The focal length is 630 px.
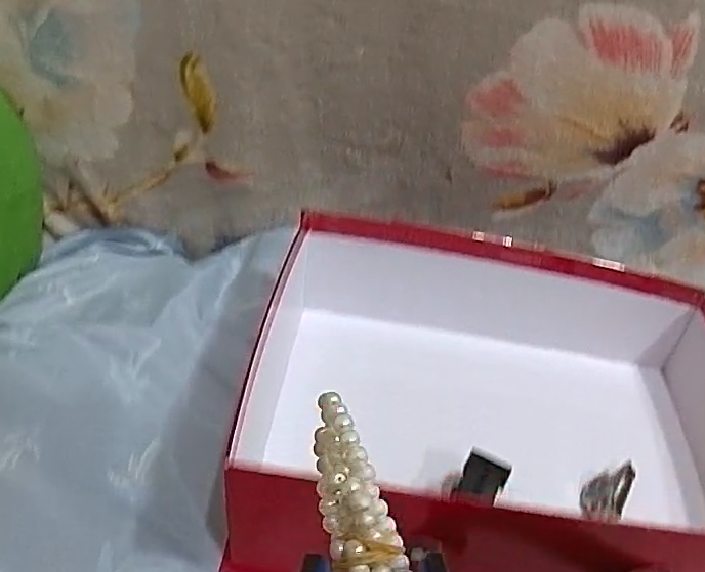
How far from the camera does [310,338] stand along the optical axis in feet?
1.563

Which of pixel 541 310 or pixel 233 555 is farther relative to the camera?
pixel 541 310

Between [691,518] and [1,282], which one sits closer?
[691,518]

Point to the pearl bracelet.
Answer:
[358, 499]

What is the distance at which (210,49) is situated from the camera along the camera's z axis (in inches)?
18.47

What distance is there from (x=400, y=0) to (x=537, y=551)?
38.3cm

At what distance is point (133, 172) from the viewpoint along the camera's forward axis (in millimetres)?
544

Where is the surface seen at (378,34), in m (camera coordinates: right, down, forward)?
(0.018, -0.194, 0.457)

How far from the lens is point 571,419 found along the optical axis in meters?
0.437

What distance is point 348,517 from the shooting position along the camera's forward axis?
0.124 m

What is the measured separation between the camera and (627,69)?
450mm

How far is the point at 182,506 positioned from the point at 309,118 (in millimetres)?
319

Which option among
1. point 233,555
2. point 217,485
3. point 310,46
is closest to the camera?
point 233,555

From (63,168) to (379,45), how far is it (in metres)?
0.310

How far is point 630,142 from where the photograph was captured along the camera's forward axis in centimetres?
49.6

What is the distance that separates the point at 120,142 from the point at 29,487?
0.314 metres

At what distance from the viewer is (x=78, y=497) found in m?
0.330

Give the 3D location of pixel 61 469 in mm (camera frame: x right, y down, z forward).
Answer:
(-180, 105, 346)
